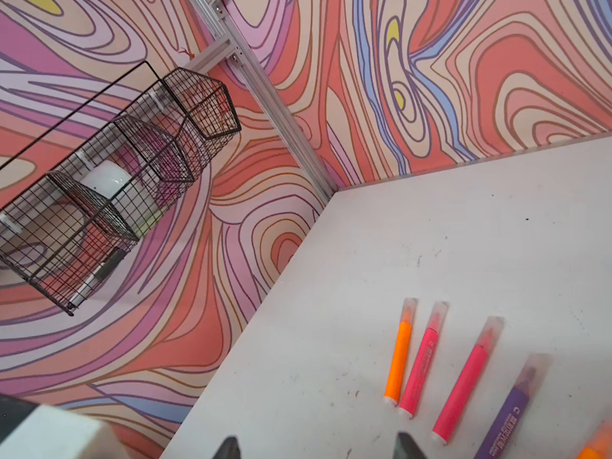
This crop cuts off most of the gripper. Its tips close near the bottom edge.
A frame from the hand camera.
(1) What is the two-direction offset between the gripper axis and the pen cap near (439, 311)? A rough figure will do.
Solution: Right by 15 centimeters, down by 17 centimeters.
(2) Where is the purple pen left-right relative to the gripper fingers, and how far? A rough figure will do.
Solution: Right by 18 centimeters.
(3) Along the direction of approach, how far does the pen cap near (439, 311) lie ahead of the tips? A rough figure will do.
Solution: Approx. 30 centimeters.
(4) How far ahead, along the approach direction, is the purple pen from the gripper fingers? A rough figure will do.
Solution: Approx. 16 centimeters.
